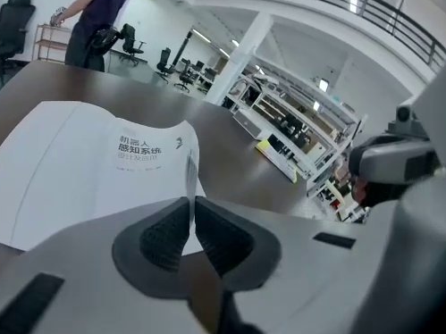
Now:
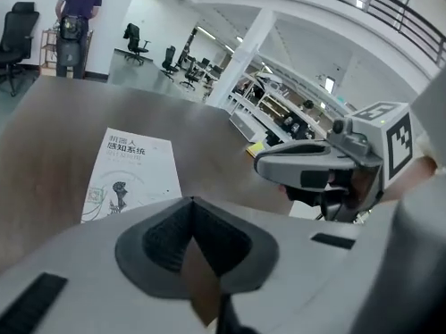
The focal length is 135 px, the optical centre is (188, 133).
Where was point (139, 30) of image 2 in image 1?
[135, 31]
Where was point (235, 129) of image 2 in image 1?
[239, 127]
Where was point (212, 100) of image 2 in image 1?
[209, 100]
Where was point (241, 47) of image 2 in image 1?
[238, 49]
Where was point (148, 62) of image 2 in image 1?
[143, 63]
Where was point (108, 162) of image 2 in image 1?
[115, 155]
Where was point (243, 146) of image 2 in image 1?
[249, 143]
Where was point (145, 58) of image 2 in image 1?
[139, 59]
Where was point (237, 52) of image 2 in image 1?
[234, 54]
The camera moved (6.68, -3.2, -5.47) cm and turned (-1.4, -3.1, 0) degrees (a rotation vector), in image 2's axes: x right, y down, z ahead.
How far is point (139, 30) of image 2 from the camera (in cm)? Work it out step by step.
Same point in image 1: (135, 31)
Lens distortion: too large to triangulate
Estimated depth ≈ 385.0 cm
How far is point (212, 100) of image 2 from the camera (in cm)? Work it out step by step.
Same point in image 1: (209, 100)
Lens distortion: small
With the camera's turn undone = (209, 100) rotated by (1.4, 3.1, 0) degrees = (217, 96)
Parallax in x = 217 - 212 = 5 px, too small to triangulate
Estimated depth ≈ 268.6 cm
